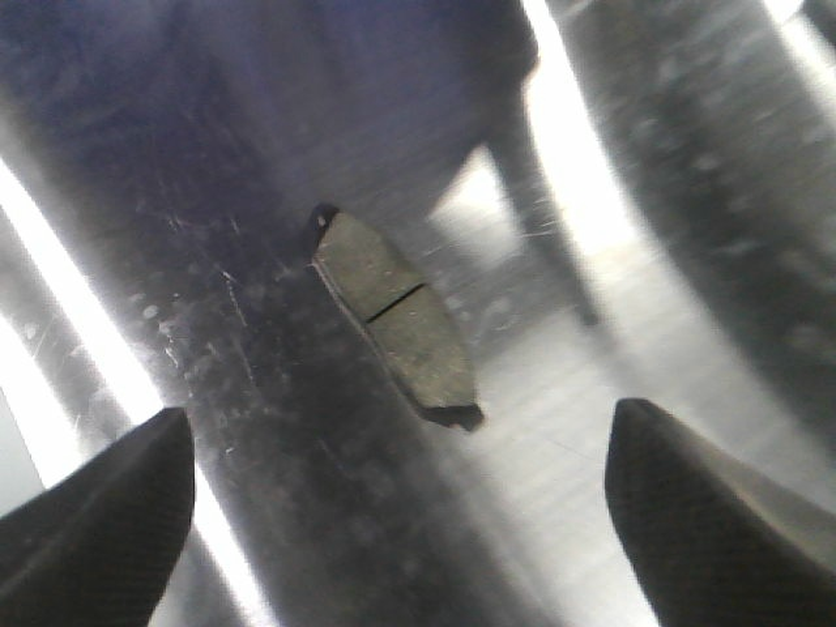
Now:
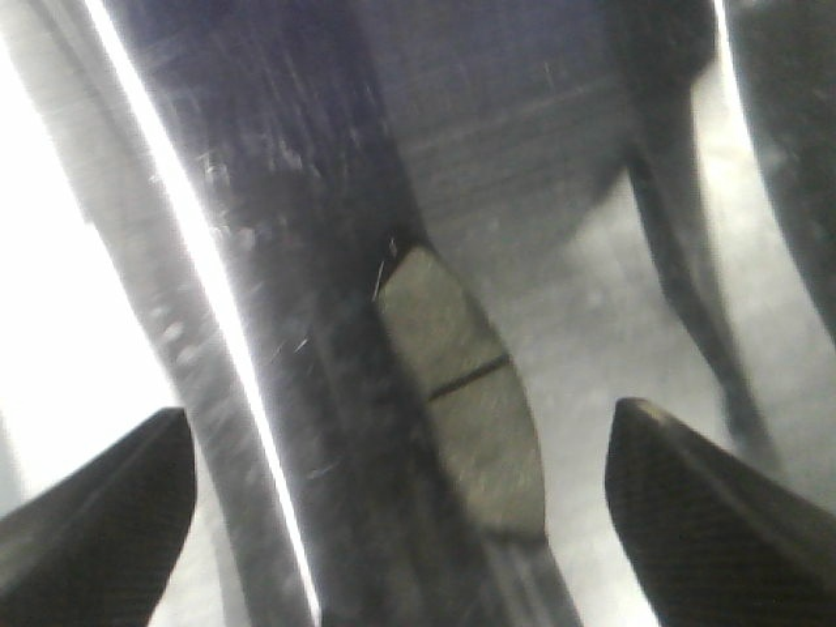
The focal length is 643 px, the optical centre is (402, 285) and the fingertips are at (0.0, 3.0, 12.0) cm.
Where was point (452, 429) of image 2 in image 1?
[391, 340]
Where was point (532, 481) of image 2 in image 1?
[461, 368]
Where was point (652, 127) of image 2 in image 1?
[498, 113]
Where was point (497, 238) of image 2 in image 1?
[399, 203]
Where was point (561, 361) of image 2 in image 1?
[466, 283]
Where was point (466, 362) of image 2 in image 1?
[393, 289]
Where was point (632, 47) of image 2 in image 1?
[472, 61]
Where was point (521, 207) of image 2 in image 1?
[414, 179]
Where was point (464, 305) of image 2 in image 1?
[384, 248]
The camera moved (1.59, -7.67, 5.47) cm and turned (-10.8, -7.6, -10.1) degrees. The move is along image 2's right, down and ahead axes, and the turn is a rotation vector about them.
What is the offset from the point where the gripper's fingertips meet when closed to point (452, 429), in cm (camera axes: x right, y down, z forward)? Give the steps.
Match in image 1: (391, 340)
Lens distortion: small
Without the rotation = (391, 340) rotated by (10.8, 7.6, 10.1) degrees = (478, 224)
Shift in y = 224 − 429 = -205 px
Pixels from centre = 224 − 285 = -61 px
Depth = (focal length × move down − pixels from centre × move ahead) / shift = (643 × (-7.67) − (-61) × 5.47) / (-205) = (-4931.81 − (-333.67)) / (-205) = -4598.14 / (-205) = 22.4 cm
Right of the camera = (x − centre x) × depth / focal length = (452 − 402) × 22.4 / 643 = 1.7 cm
Down from the camera = (y − centre y) × depth / focal length = (429 − 285) × 22.4 / 643 = 5.0 cm
Offset = (right, down, depth) − fingertips = (1.7, 5.0, 22.4) − (0.0, 3.0, 12.0) = (1.7, 2.0, 10.4) cm
Between the fingers? no
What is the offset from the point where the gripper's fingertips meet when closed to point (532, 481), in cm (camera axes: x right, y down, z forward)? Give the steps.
Match in image 1: (461, 368)
Lens distortion: small
Without the rotation = (461, 368) rotated by (10.8, 7.6, 10.1) degrees = (542, 264)
Shift in y = 264 − 481 = -217 px
Pixels from centre = 264 − 285 = -21 px
Depth = (focal length × move down − pixels from centre × move ahead) / shift = (643 × (-7.67) − (-21) × 5.47) / (-217) = (-4931.81 − (-114.87)) / (-217) = -4816.94 / (-217) = 22.2 cm
Right of the camera = (x − centre x) × depth / focal length = (532 − 402) × 22.2 / 643 = 4.5 cm
Down from the camera = (y − centre y) × depth / focal length = (481 − 285) × 22.2 / 643 = 6.8 cm
Offset = (right, down, depth) − fingertips = (4.5, 6.8, 22.2) − (0.0, 3.0, 12.0) = (4.5, 3.8, 10.2) cm
Between the fingers? no
